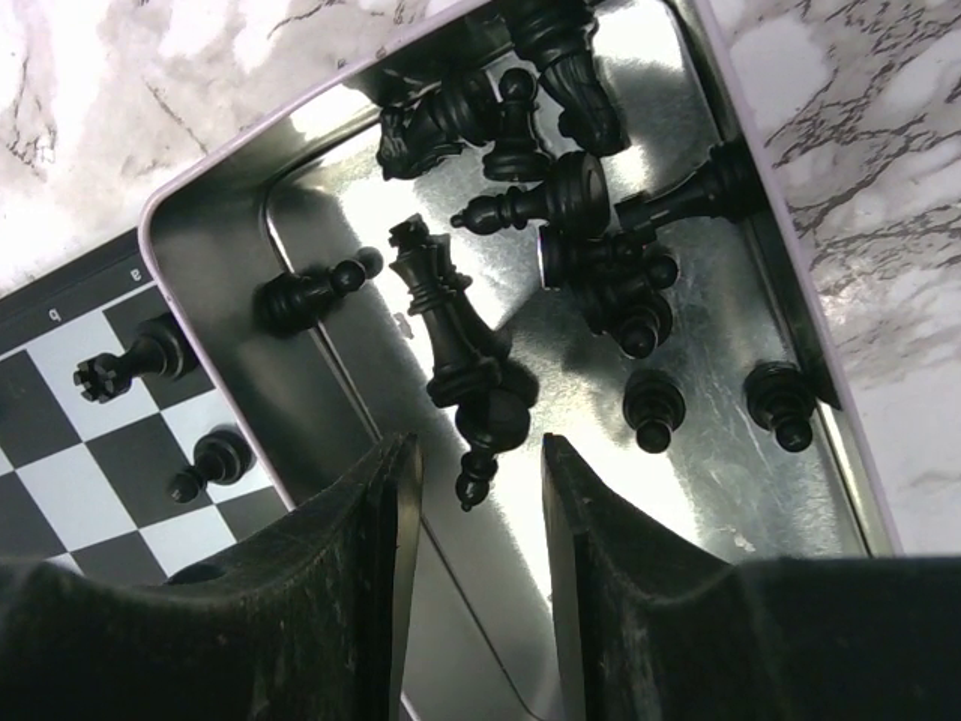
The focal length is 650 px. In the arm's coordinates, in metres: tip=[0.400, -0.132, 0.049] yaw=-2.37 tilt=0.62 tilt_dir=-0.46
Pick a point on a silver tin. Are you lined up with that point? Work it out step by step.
Silver tin: pixel (763, 512)
Going straight down, the gripper lands at: (499, 416)
Error right in the image ≈ 0.069 m
Error up in the image ≈ -0.028 m
Image right, in the arm's axes = (cos(yaw), sin(yaw)) = (cos(-2.37), sin(-2.37)) = (-0.717, -0.697)
Image up, in the arm's axes = (-sin(yaw), cos(yaw)) = (0.697, -0.717)
Move = error right × image right + error up × image up = 0.069 × (-0.717, -0.697) + (-0.028) × (0.697, -0.717) = (-0.069, -0.028) m
New position = tip + move = (0.400, -0.132) + (-0.069, -0.028) = (0.331, -0.160) m
Distance to move = √((-0.069)² + (-0.028)²) = 0.074 m
Lined up (within 0.02 m)? 0.074 ≥ 0.02, so no
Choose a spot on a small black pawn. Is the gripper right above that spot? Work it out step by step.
Small black pawn: pixel (470, 484)
Going straight down, the gripper lands at: (499, 416)
Error right in the image ≈ -0.009 m
Error up in the image ≈ -0.022 m
Image right, in the arm's axes = (cos(yaw), sin(yaw)) = (cos(-2.37), sin(-2.37)) = (-0.717, -0.697)
Image up, in the arm's axes = (-sin(yaw), cos(yaw)) = (0.697, -0.717)
Move = error right × image right + error up × image up = -0.009 × (-0.717, -0.697) + (-0.022) × (0.697, -0.717) = (-0.009, 0.022) m
New position = tip + move = (0.400, -0.132) + (-0.009, 0.022) = (0.391, -0.110) m
Distance to move = √((-0.009)² + 0.022²) = 0.024 m
Lined up (within 0.02 m)? 0.024 ≥ 0.02, so no
